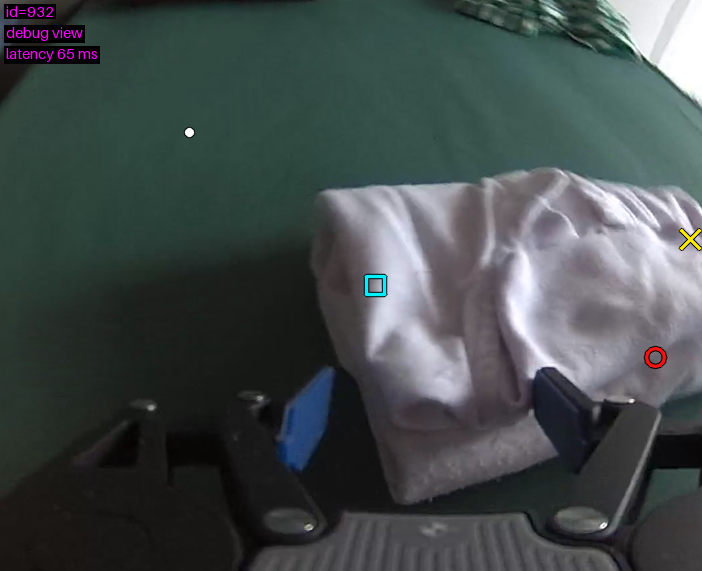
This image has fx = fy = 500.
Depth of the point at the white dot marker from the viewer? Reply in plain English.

As far as I can tell, the point at the white dot marker is 12.4 inches from the camera.

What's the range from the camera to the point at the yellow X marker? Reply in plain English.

The range from the camera to the point at the yellow X marker is 8.5 inches.

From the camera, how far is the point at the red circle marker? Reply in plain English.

In camera coordinates, the point at the red circle marker has a depth of 6.9 inches.

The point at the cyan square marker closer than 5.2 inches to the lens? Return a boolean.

false

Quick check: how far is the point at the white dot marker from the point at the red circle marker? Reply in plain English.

From the point at the white dot marker to the point at the red circle marker it is 12.0 inches.

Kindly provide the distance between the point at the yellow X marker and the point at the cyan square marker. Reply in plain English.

In the real scene, the point at the yellow X marker and the point at the cyan square marker are separated by 7.0 inches, point to point.

